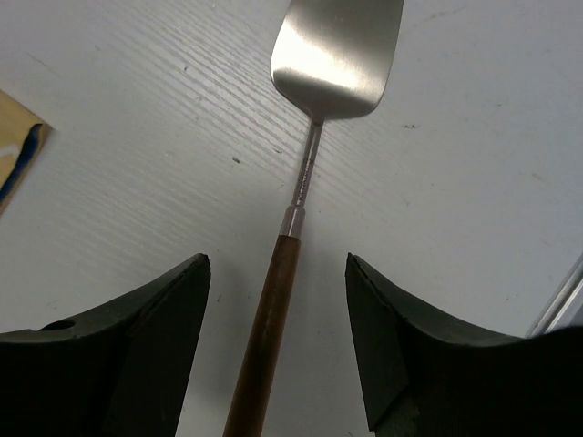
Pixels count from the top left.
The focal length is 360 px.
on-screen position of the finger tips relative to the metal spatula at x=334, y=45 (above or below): Below.
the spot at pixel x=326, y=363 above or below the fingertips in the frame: Below.
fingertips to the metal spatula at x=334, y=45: 0.113 m.
